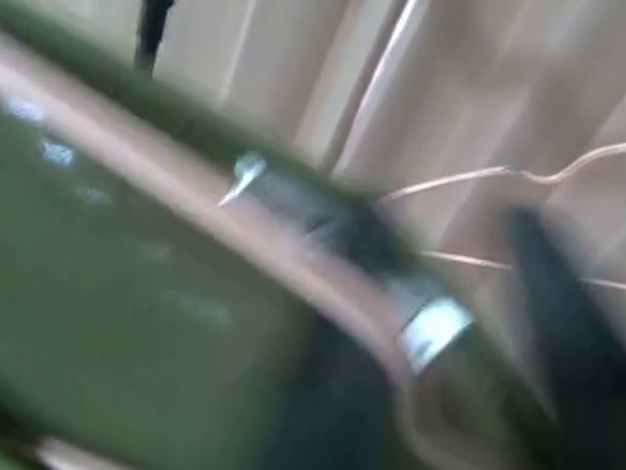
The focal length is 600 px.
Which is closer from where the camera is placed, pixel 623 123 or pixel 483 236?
pixel 623 123

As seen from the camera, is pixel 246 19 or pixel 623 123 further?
pixel 246 19

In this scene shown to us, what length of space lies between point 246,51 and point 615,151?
1.770 ft

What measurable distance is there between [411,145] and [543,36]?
8.84 inches

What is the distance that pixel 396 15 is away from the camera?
27.49 inches

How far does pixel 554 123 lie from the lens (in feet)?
2.042

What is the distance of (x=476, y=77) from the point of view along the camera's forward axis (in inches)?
26.10

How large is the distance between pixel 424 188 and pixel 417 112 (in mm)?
102

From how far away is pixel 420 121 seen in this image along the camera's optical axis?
0.742 meters

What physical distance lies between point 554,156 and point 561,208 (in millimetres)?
63

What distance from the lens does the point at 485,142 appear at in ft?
2.266

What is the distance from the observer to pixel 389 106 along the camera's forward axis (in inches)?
30.12

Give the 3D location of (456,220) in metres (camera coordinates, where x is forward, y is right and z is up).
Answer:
(0.767, 0.188, 0.019)

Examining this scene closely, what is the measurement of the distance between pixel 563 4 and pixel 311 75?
360 millimetres

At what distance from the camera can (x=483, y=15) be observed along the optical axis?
0.626 meters

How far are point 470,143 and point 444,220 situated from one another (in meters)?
0.117

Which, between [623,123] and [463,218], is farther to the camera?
[463,218]

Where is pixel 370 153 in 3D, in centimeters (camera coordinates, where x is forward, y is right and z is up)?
(82.0, 8.2, 11.0)

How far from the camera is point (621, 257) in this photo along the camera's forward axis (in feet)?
2.073

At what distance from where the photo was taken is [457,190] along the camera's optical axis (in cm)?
74.8

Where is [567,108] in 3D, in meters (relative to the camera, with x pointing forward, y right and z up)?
(0.606, 0.269, 0.134)
